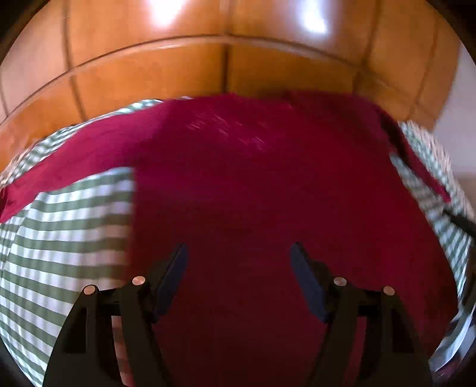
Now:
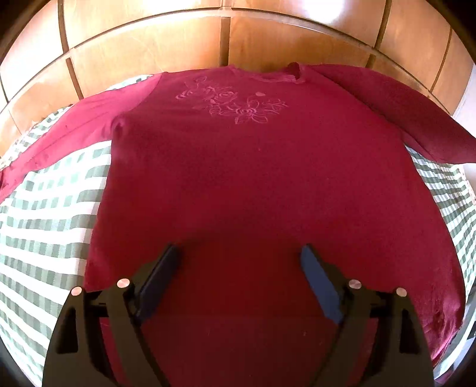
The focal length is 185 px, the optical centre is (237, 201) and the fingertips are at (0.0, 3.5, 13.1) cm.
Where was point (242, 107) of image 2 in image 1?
[248, 135]
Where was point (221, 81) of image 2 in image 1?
[226, 111]
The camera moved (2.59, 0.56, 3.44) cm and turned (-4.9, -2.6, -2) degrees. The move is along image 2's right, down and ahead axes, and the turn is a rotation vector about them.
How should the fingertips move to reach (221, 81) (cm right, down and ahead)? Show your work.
Match in image 1: (226, 111)
Lens distortion: too large to triangulate
Depth by eye ≈ 24.1 cm
Right of the camera ≈ -2.5 cm
Down from the camera ≈ -18.5 cm
From the fingertips = (right, down, depth) - fingertips = (-2.5, -18.5, 24.1) - (0.0, 3.5, 13.1) = (-2.5, -22.0, 11.0) cm
Between the fingers? no
